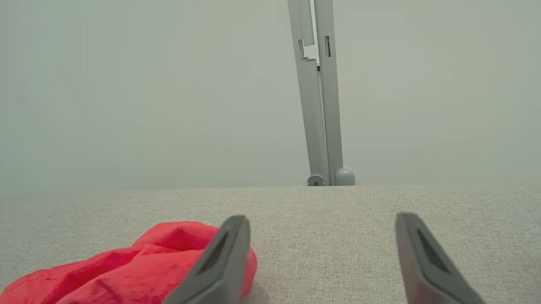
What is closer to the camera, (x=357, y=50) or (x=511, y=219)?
(x=511, y=219)

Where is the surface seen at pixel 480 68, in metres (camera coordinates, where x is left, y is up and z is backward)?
(-0.361, 0.145, -0.621)

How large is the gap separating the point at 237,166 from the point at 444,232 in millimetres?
557

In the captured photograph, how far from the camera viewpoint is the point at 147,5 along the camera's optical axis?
74.1 cm

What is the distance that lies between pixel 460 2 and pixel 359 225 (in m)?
0.451

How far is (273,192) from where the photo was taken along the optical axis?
46.3 centimetres

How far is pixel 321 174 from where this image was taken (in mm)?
782

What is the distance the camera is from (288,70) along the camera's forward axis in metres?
0.714

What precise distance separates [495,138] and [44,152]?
3.330 feet

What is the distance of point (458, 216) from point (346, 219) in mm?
112

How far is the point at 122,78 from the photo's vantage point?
816 mm

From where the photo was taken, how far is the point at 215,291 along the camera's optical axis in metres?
0.082

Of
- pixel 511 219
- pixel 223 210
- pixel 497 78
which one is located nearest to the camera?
pixel 511 219

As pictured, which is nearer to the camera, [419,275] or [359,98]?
[419,275]

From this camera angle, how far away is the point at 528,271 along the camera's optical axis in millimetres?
261

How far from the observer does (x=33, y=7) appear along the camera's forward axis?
80.7cm

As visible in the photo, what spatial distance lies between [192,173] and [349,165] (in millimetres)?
358

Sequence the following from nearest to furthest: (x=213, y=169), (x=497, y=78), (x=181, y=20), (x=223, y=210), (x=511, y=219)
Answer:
(x=511, y=219)
(x=223, y=210)
(x=497, y=78)
(x=181, y=20)
(x=213, y=169)

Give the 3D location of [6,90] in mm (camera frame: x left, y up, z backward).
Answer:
(600, 138, -910)

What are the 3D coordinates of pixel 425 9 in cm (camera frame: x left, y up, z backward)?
(-25.7, 23.6, -61.5)

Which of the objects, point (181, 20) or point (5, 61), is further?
point (5, 61)

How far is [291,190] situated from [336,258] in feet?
0.522

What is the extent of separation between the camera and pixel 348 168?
76.9 centimetres
